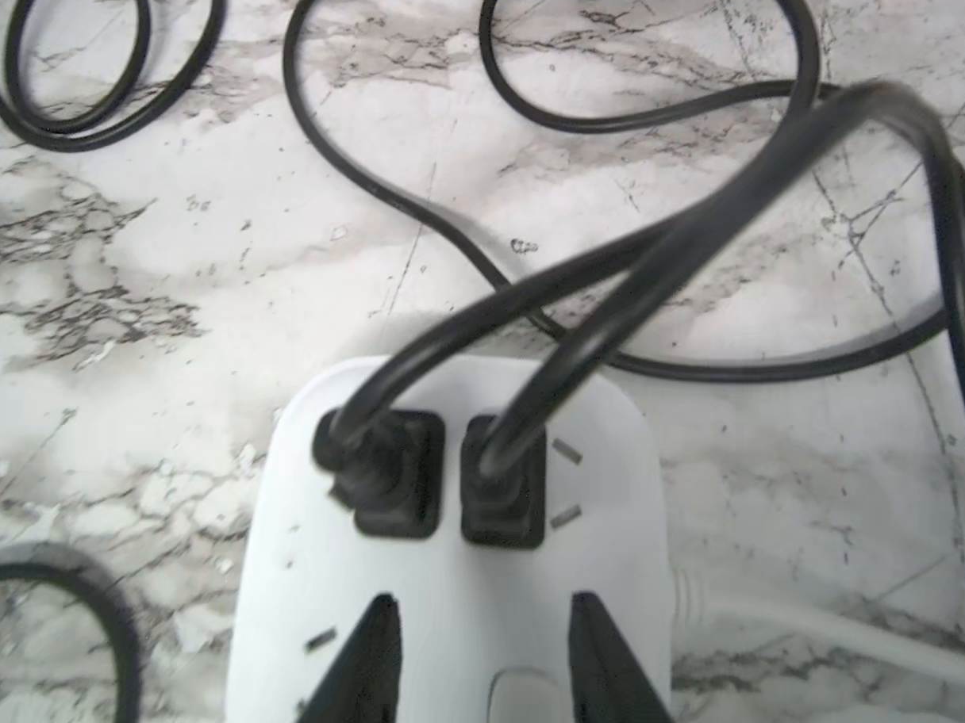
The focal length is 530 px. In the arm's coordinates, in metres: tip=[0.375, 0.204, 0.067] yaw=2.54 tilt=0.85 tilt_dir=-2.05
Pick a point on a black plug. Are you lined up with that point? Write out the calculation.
Black plug: at (388, 469)
Spot straight below the gripper: (506, 617)
Gap right in the picture ≈ -0.021 m
Gap up in the picture ≈ 0.027 m
Picture right, in the arm's axes = (cos(yaw), sin(yaw)) = (cos(2.54), sin(2.54)) = (-0.824, 0.566)
Picture up, in the arm's axes = (-sin(yaw), cos(yaw)) = (-0.566, -0.824)
Move = gap right × picture right + gap up × picture up = -0.021 × (-0.824, 0.566) + 0.027 × (-0.566, -0.824) = (0.002, -0.034) m
New position = tip + move = (0.375, 0.204) + (0.002, -0.034) = (0.377, 0.170) m
Length of the move = √(0.002² + (-0.034)²) = 0.034 m
Lined up (within 0.02 m)? 0.034 ≥ 0.02, so no
